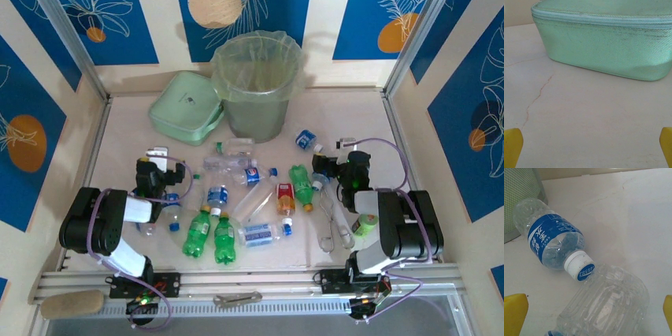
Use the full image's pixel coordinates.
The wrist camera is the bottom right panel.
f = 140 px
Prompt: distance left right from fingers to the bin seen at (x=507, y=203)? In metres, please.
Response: Best guess: 0.139 metres left.

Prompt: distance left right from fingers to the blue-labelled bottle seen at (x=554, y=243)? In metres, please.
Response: Best guess: 0.046 metres left.

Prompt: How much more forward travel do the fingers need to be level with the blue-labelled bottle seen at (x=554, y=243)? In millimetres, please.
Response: Something like 71 millimetres.

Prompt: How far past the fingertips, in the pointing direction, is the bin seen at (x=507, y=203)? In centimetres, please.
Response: 15.6 centimetres.

